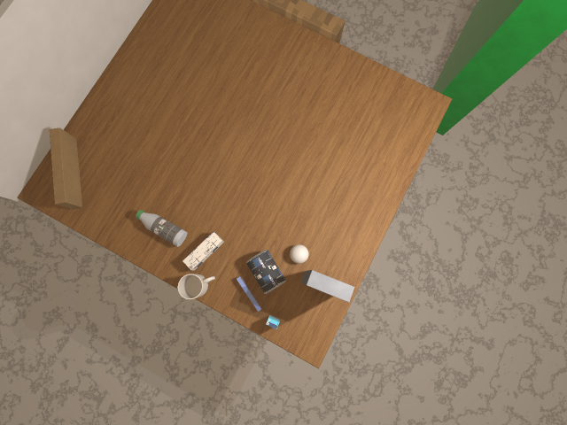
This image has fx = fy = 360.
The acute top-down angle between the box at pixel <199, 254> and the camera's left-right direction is 45 degrees.
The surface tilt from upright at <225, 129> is 90 degrees.
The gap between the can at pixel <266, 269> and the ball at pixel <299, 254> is 2 inches.
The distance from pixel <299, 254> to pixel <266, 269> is 4 inches.
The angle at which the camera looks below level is 80 degrees.
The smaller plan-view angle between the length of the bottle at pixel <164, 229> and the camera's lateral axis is 30 degrees.
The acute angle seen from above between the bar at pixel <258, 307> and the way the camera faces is 37 degrees.
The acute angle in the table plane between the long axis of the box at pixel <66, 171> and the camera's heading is 13 degrees.
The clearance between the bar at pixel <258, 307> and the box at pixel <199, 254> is 4 inches.
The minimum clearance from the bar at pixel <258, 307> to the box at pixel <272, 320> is 1 inch.
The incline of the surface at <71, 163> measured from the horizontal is 90 degrees.
